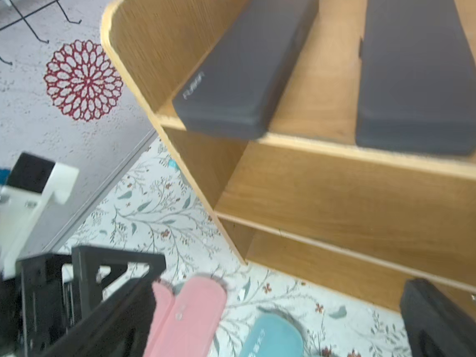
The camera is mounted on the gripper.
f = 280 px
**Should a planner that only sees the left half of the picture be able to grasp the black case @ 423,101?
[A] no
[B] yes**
[A] no

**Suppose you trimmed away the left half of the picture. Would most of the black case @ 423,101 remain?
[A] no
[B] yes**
[B] yes

